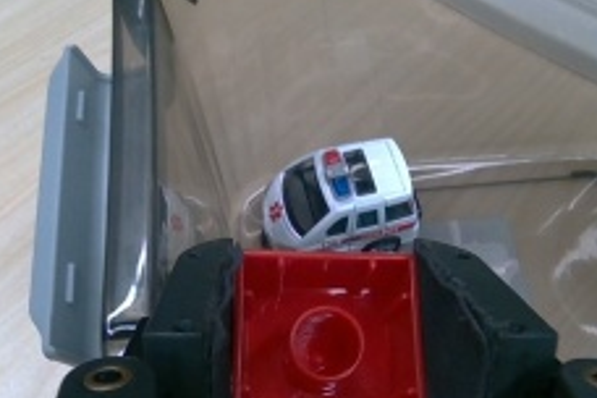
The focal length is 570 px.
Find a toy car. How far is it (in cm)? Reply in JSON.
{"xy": [344, 200], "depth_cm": 21.6}
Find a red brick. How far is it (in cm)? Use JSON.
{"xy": [328, 344], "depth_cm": 10.2}
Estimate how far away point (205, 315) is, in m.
0.082
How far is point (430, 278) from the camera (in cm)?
9.6
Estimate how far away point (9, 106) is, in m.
0.293
